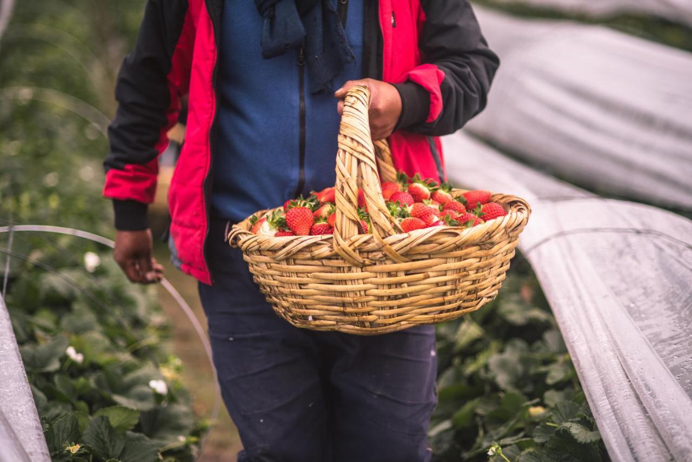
the black knit cuff at (412, 104) to the wicker basket at (382, 255) dist: 0.29 meters
the wicker basket at (382, 255) width (real): 0.43 meters
the jacket zipper at (301, 124) - width: 0.01 meters
